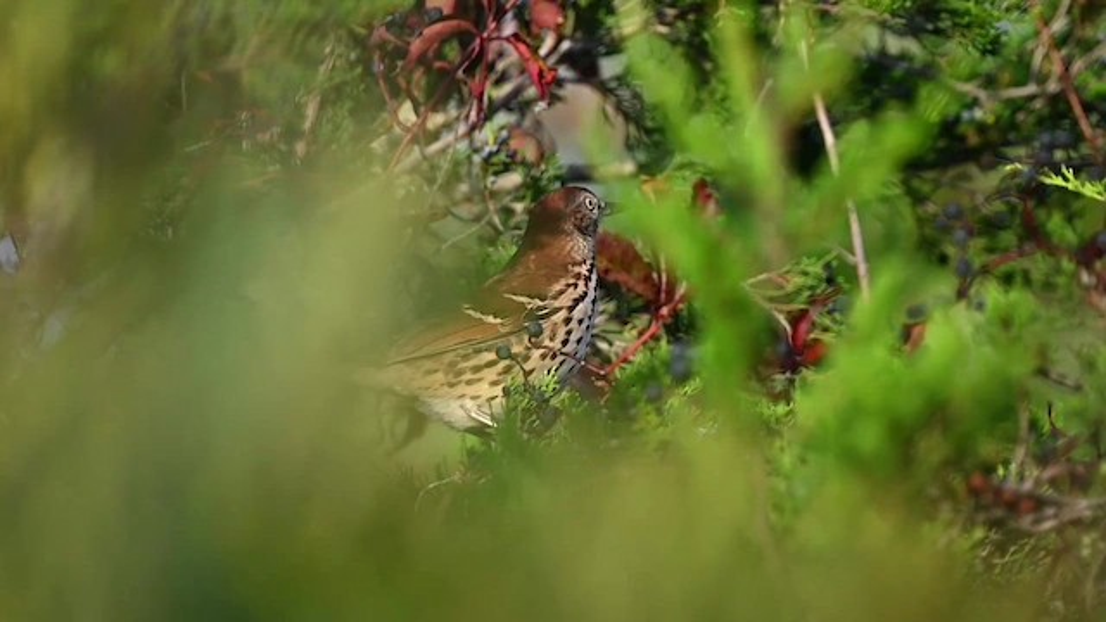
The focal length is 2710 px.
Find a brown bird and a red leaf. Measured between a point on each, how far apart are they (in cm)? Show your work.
Brown bird: pixel (508, 322), depth ~ 150.0 cm
Red leaf: pixel (629, 268), depth ~ 151.4 cm
Offset in the image plane ~ 7.4 cm
Depth offset = 151.4 - 150.0 = 1.4 cm
Distance = sqrt(offset in the image plane**2 + depth offset**2) = sqrt(7.4**2 + 1.4**2) = 7.5 cm
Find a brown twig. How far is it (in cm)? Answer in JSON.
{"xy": [849, 204], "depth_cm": 124.0}
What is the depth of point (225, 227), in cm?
82.7
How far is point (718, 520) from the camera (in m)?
0.826
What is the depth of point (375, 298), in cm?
81.6
